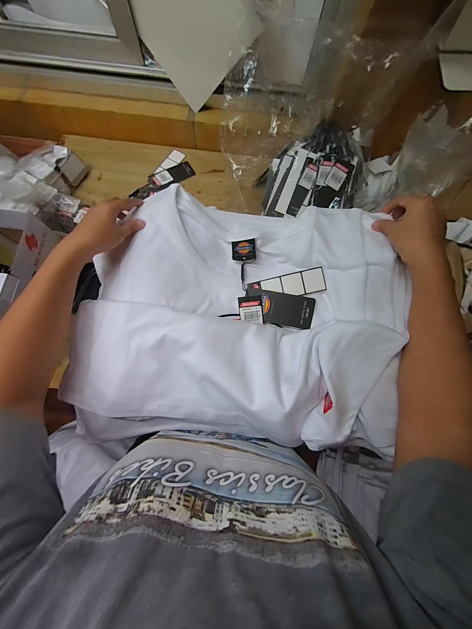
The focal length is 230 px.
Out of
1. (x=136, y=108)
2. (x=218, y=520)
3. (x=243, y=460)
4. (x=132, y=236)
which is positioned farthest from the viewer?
(x=136, y=108)

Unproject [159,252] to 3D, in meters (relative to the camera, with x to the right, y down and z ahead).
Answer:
(-0.115, -0.094, 0.351)

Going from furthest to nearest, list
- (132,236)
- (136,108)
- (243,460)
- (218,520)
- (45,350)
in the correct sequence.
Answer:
(136,108)
(132,236)
(45,350)
(243,460)
(218,520)

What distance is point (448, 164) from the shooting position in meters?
0.407

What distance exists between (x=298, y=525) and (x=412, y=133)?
583 millimetres

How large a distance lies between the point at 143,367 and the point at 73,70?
69.0 centimetres

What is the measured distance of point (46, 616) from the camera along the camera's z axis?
13.4 cm

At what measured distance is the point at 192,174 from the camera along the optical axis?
585 millimetres

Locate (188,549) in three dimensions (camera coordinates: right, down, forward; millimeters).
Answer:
(-35, 171, 169)

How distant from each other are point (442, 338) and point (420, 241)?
4.66 inches

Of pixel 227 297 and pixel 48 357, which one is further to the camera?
pixel 227 297

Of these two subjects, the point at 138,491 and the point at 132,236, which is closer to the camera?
the point at 138,491

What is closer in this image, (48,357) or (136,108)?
(48,357)

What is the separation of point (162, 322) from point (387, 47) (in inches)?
22.48

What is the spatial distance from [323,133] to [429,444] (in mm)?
540

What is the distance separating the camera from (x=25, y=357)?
0.256 meters

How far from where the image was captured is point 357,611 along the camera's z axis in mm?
152

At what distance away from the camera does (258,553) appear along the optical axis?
174 mm

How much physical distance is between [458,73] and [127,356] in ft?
2.087

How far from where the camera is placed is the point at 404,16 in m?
0.352

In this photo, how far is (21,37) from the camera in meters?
0.482

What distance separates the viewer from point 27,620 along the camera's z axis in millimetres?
132

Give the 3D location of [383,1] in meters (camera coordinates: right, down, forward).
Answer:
(0.221, -0.468, 0.348)
